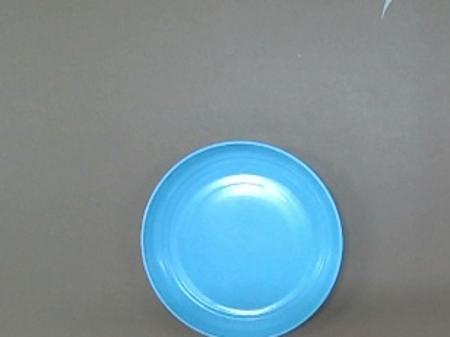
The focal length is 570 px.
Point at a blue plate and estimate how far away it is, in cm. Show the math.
Location: (240, 225)
Endpoints: (142, 242), (342, 242)
Apparent size = 342 − 142 = 200 px
Actual size ≈ 19.6 cm
Depth = focal length × actual size ÷ apparent size = 570 × 19.6 ÷ 200 = 55.9 cm
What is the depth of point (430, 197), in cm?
56.6
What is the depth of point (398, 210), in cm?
56.8
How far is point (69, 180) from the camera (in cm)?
57.5
